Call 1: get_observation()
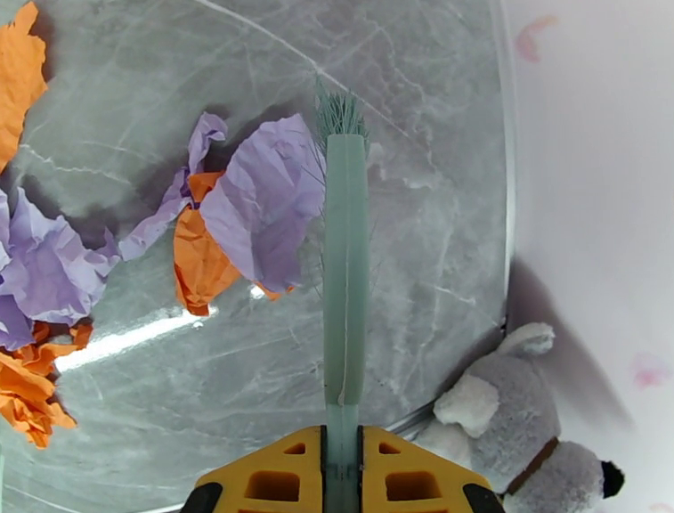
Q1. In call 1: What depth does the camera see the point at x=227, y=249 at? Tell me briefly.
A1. The point at x=227, y=249 sits about 19 centimeters away.

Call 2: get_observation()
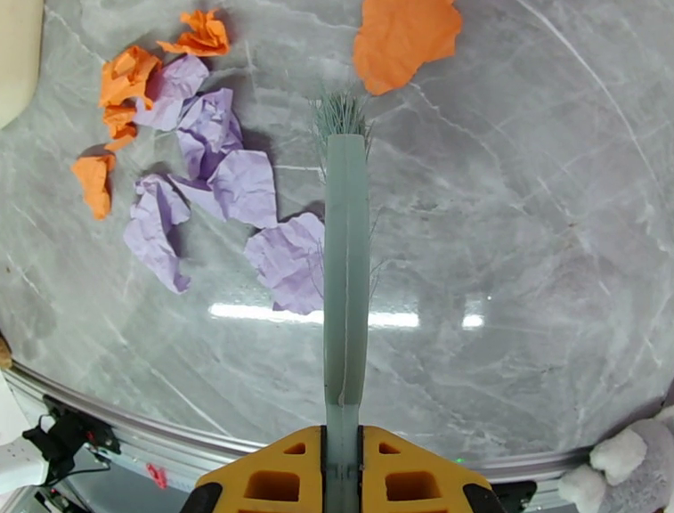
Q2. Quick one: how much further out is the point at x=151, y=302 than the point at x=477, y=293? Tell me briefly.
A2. Just about 6 centimeters.

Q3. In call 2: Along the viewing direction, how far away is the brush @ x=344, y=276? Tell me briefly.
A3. It's 8 centimeters away.

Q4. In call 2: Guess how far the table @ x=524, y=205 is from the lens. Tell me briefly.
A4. Maybe 24 centimeters.

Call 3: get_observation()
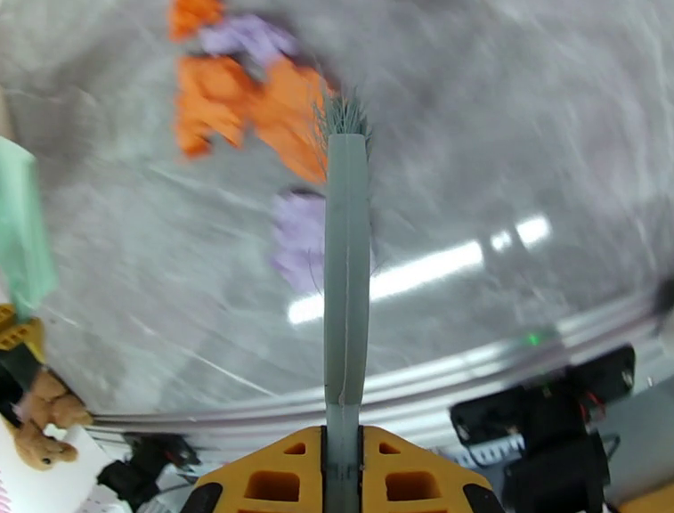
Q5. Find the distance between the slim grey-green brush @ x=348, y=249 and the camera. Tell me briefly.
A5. It's about 8 centimeters away.

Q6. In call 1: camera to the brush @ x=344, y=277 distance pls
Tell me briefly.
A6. It's roughly 8 centimeters from the lens.

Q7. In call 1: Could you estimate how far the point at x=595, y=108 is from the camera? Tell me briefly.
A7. Depth: 23 centimeters.

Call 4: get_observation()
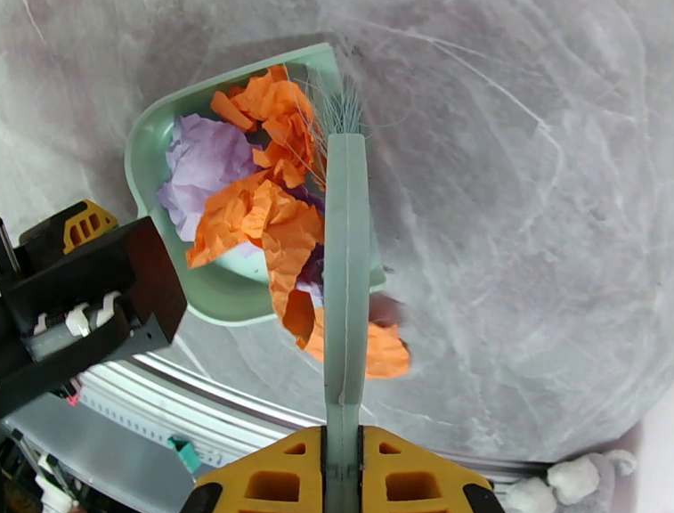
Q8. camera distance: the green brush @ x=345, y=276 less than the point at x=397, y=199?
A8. Yep

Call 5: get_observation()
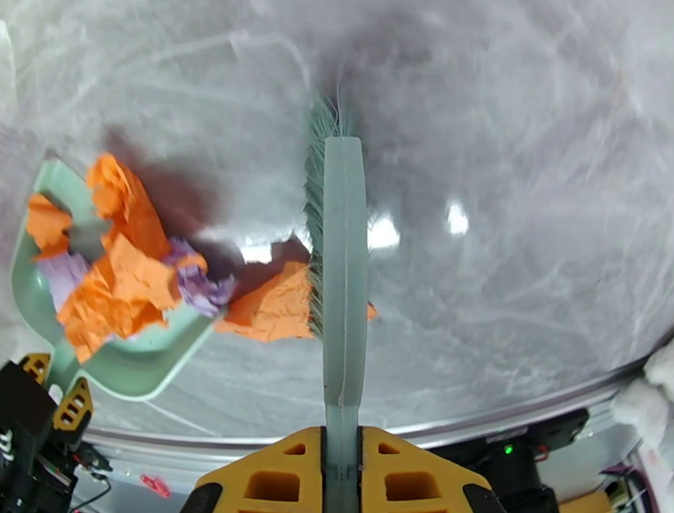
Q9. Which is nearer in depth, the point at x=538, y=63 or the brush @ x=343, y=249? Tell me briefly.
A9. The brush @ x=343, y=249, I think.

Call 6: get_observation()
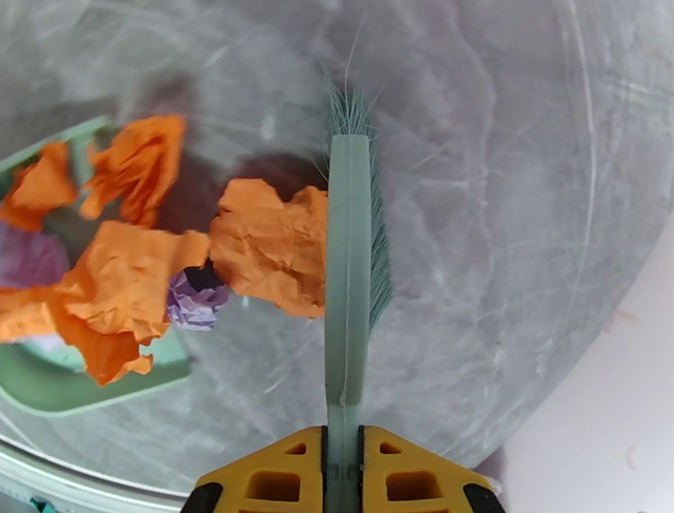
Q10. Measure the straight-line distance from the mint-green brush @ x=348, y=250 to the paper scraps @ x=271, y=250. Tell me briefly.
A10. About 8 centimeters.

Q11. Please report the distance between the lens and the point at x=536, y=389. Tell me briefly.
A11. That's 36 centimeters.

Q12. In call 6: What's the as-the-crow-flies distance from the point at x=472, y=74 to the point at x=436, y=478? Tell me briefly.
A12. Roughly 18 centimeters.

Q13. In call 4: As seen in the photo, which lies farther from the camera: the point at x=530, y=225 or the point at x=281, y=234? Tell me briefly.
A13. The point at x=530, y=225 is deeper.

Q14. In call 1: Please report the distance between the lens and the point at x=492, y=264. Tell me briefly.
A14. Approximately 32 centimeters.

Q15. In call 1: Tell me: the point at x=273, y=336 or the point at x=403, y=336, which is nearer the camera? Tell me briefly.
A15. I'd say the point at x=273, y=336.

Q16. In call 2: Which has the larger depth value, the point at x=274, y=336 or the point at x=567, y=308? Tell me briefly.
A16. Looks like the point at x=274, y=336.

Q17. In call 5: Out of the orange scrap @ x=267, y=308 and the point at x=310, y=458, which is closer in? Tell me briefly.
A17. It looks like the point at x=310, y=458 is nearer.

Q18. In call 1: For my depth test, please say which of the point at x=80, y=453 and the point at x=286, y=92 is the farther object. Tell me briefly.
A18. My answer is the point at x=80, y=453.

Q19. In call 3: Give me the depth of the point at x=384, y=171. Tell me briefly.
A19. Looks like 26 centimeters.

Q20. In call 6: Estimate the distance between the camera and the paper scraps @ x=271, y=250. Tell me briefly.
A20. Roughly 15 centimeters.

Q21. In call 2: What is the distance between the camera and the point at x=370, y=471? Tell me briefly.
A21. About 7 centimeters from the camera.

